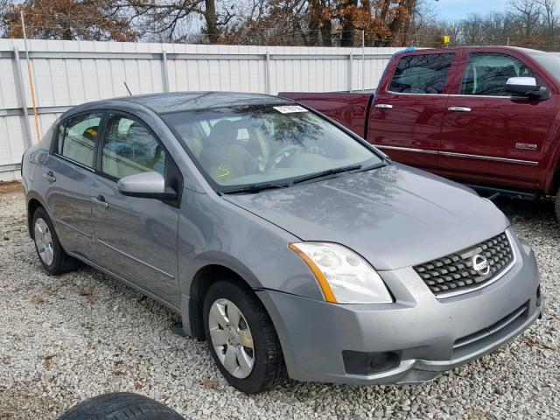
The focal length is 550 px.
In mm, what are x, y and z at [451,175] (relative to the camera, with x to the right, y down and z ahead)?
(1889, -380, 6051)

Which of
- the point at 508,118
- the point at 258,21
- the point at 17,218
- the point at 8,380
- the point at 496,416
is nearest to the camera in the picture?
the point at 496,416

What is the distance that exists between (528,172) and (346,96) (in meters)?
2.40

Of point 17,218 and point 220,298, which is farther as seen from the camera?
point 17,218

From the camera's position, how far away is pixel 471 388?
3.00 m

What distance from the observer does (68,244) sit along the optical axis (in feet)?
14.9

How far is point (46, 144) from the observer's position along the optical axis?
493 cm

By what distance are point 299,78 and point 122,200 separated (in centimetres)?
975

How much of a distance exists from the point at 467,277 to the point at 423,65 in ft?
13.9

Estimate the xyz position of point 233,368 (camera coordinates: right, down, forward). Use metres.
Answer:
(-0.26, 0.87, 3.01)

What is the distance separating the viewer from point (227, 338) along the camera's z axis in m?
3.00

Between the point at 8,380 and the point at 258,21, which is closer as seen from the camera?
the point at 8,380

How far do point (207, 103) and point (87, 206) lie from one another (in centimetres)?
117

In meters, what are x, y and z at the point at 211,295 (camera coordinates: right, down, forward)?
(-0.38, 0.47, 3.05)

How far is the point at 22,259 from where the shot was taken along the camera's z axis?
553 cm

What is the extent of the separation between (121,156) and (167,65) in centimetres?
733

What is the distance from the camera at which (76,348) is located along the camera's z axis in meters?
3.65

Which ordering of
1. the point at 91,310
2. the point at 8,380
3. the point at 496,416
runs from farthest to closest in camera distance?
1. the point at 91,310
2. the point at 8,380
3. the point at 496,416

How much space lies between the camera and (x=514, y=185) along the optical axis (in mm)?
5566

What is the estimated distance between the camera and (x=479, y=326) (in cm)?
264

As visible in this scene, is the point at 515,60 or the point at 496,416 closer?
the point at 496,416

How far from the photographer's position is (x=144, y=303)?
14.2 ft

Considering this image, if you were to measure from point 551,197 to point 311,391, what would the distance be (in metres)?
4.45
